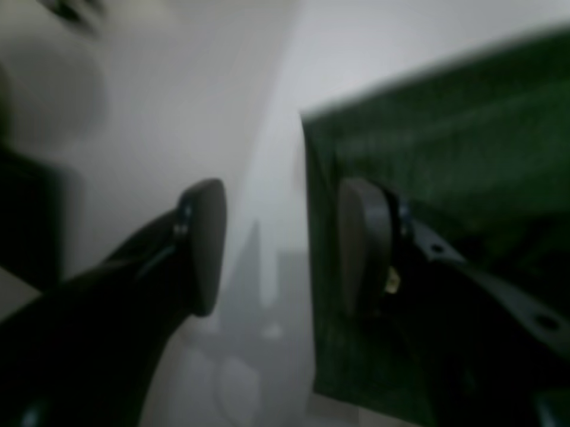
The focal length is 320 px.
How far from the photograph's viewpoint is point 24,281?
0.343 m

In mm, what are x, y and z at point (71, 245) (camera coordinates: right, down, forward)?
(-217, 33, 329)

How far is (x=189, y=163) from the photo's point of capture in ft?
0.802

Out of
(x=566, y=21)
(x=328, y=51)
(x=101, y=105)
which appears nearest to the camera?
(x=566, y=21)

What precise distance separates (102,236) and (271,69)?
0.731ft

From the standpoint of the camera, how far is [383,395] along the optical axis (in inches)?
6.86

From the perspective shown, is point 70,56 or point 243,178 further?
point 70,56

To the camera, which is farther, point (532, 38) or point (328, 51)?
point (328, 51)

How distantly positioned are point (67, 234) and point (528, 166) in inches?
15.09

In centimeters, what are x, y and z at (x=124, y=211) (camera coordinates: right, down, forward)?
(-14.2, -0.2, 28.7)

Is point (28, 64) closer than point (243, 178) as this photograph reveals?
No

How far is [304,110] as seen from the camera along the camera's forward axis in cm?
19.1

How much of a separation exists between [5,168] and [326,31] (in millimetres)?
354

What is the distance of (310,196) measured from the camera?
194 mm

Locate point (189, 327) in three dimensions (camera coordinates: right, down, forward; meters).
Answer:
(-0.076, 0.091, 0.258)

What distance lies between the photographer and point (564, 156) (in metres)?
0.138

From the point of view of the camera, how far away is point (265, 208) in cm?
21.2

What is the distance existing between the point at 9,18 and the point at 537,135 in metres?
0.523

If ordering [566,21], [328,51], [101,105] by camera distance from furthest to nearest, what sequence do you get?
1. [101,105]
2. [328,51]
3. [566,21]

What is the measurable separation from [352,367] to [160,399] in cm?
19.3

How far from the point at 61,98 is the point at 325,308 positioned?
32.8 centimetres

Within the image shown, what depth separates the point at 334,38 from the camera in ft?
0.584

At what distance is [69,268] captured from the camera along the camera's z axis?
13.15 inches
